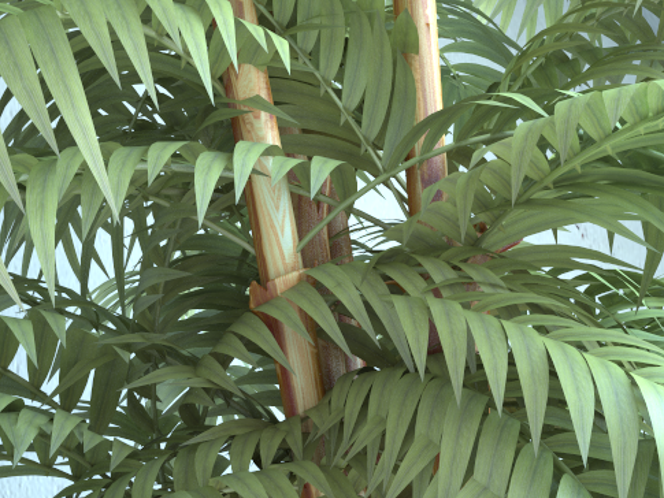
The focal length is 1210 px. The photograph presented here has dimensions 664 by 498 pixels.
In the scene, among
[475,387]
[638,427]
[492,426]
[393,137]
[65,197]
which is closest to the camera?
[638,427]

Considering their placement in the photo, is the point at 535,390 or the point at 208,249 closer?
the point at 535,390

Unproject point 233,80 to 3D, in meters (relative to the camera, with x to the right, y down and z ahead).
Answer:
(-0.05, -0.09, 0.64)

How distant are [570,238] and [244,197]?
1301mm

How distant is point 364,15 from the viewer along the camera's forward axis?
62cm

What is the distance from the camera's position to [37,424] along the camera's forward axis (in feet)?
1.88

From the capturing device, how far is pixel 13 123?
2.81 ft

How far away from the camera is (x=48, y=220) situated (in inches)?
20.5

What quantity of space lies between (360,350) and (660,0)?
1.04 feet

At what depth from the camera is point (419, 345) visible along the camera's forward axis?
1.73 ft

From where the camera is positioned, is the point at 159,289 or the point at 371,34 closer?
the point at 371,34

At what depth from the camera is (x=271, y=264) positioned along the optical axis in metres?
0.64

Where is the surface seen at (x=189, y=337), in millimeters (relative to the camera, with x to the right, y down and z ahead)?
(-92, 57, 776)

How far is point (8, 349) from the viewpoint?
24.6 inches

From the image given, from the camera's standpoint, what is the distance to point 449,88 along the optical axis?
97cm

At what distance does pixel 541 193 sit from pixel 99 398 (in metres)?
0.27

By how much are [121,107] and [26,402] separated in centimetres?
86

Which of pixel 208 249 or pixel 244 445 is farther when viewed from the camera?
pixel 208 249

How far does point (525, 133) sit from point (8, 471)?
343 mm

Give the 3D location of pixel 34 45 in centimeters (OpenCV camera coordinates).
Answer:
(-12, -8, 48)

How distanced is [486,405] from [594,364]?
84 millimetres

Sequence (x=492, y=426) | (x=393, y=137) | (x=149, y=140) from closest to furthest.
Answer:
(x=492, y=426) < (x=393, y=137) < (x=149, y=140)

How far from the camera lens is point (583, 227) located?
1925mm
